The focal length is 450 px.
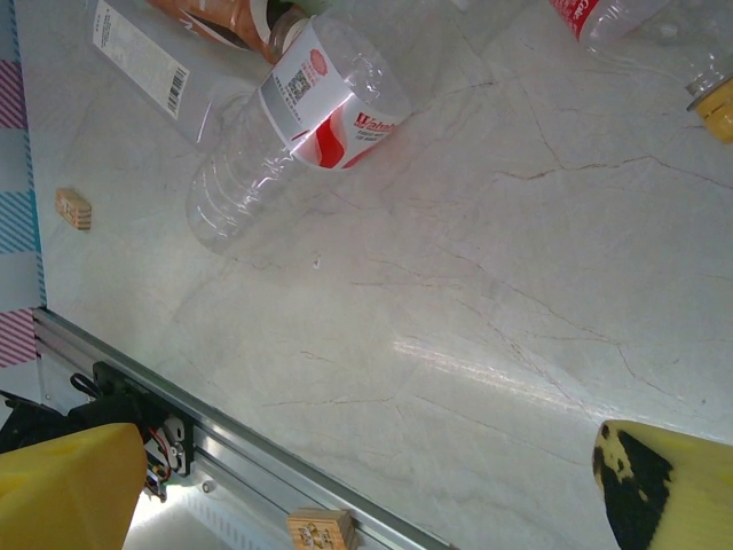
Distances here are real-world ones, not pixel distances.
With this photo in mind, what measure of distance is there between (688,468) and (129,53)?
0.38m

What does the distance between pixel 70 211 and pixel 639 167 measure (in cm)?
55.8

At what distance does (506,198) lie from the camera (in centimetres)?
23.3

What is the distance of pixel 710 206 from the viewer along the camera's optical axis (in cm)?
18.4

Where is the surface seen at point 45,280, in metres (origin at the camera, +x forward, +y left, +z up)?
(0.635, 0.450, -0.005)

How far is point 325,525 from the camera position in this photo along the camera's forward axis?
33.7cm

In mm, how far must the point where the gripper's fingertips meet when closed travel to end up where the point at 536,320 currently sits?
168

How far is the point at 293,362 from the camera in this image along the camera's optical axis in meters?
0.35

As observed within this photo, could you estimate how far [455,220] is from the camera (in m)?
0.25

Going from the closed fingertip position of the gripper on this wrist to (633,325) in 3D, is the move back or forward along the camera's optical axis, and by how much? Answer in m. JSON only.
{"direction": "forward", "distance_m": 0.114}

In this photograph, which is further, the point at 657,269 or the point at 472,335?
the point at 472,335

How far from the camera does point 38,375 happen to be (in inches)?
27.86

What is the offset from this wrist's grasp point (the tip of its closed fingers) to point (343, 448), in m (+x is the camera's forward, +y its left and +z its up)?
(0.240, 0.015, -0.092)

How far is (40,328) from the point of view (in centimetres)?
67.3

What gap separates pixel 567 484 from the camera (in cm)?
23.7

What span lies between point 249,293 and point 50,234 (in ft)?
1.32

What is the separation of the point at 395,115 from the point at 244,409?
0.29 metres

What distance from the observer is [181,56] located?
286 mm

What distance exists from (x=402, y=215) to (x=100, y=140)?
0.38 m

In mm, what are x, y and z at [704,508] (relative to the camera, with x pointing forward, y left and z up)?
(65, -50, -34)

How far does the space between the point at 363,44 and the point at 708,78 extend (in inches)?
5.65

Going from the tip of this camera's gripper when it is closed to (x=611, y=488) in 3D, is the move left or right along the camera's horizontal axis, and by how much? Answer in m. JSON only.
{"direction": "right", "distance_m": 0.048}

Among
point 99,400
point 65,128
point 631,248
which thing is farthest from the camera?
point 65,128

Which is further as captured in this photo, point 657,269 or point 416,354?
point 416,354

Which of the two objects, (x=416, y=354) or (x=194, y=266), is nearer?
(x=416, y=354)

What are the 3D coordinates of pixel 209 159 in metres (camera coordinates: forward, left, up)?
(0.279, 0.095, 0.073)

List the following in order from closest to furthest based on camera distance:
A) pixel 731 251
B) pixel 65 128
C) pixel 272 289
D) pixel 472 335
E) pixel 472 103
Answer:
1. pixel 731 251
2. pixel 472 103
3. pixel 472 335
4. pixel 272 289
5. pixel 65 128
